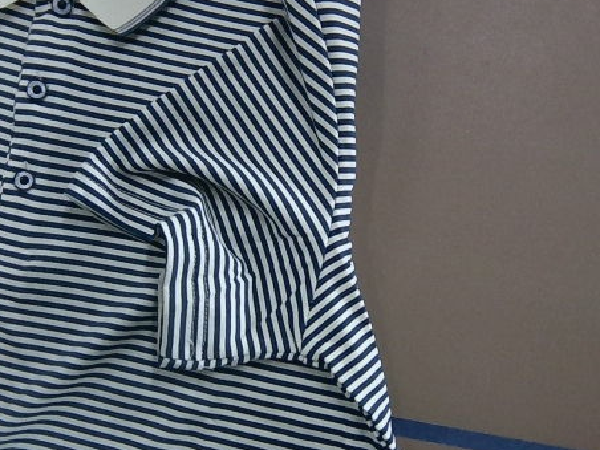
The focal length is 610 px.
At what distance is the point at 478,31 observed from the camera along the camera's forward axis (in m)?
0.342

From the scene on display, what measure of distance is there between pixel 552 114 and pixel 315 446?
8.57 inches

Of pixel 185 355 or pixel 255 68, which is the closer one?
pixel 185 355

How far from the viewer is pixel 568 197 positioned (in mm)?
333

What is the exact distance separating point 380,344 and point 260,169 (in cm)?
11.3

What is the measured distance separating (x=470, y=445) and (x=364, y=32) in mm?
230

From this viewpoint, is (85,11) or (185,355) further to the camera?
(85,11)

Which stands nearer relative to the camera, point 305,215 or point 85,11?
point 305,215

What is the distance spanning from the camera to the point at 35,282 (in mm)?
327

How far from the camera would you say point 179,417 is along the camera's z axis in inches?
12.56

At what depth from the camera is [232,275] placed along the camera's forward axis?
31.6cm

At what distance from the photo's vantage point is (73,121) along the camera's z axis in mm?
335

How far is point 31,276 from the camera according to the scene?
12.85 inches

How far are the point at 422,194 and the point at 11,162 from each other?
0.225 metres

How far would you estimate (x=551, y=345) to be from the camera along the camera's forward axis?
0.326m

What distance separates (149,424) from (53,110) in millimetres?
177

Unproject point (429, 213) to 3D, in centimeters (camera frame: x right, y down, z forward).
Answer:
(7.0, -0.6, 33.4)

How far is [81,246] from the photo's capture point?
1.084ft

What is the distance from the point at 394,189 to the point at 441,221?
0.030 m

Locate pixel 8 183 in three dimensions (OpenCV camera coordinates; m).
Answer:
(-0.159, -0.022, 0.332)

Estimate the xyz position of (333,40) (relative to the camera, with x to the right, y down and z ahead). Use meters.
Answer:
(0.017, -0.094, 0.320)
